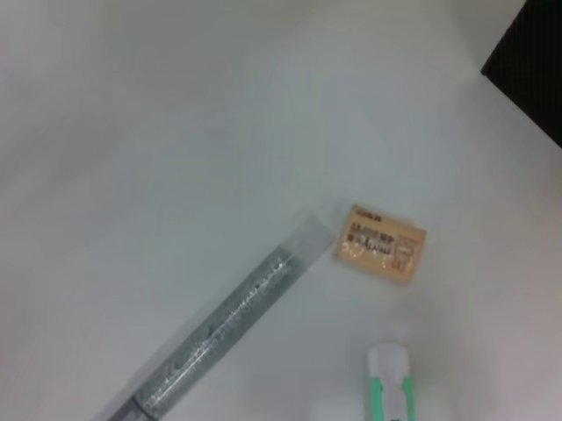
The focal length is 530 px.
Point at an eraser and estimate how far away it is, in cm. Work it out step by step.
Position in the image: (379, 245)
Edge pixels: (342, 231), (419, 259)
Apparent size = √((419 − 342)² + (259 − 231)²) = 82 px
Real size ≈ 3.2 cm
Depth = focal length × real size / apparent size = 530 × 3.2 / 82 = 20.7 cm
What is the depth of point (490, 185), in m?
0.23
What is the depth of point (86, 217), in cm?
22.9
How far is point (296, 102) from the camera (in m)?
0.24
